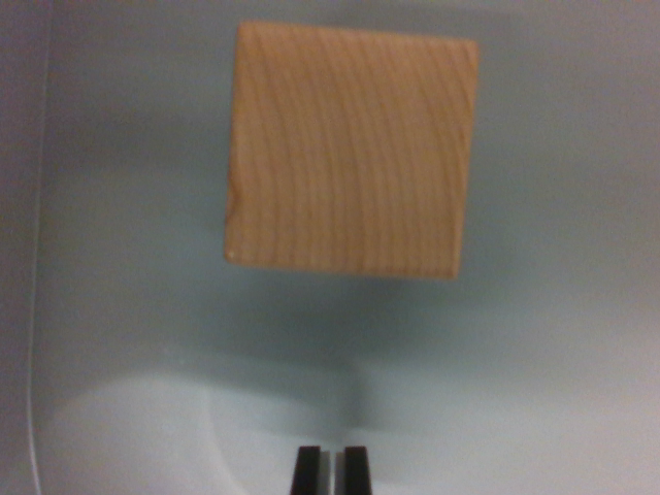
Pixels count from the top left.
Operator: Give the 3D distance separating point (279, 425) and point (118, 53). (Unit: centimetres) No need to be exact.
Robot: 10 centimeters
Operator: Where in the image do you see a wooden cube, and how far from the camera (in centimetres)? (Use 'NOT_FOUND' if it's out of view.)
Robot: (351, 153), 11 centimeters
Operator: How far from point (534, 216) is point (258, 299), in centimetres? No need to be exact.
Robot: 7 centimeters
